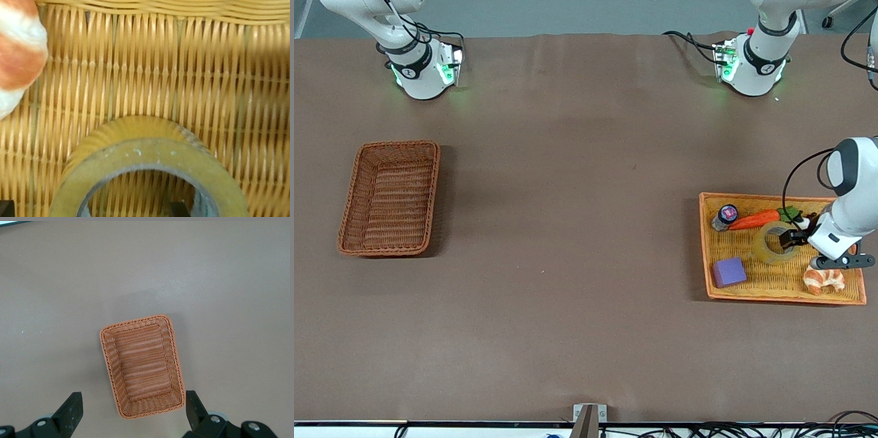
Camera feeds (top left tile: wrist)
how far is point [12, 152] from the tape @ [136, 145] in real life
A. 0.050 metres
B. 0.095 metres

B.

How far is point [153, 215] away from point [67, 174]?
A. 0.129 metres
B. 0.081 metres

B.

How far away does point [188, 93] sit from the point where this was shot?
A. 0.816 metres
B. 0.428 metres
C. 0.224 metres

C.

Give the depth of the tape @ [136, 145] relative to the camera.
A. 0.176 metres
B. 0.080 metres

A.

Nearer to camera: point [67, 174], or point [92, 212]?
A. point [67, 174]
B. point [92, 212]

A.

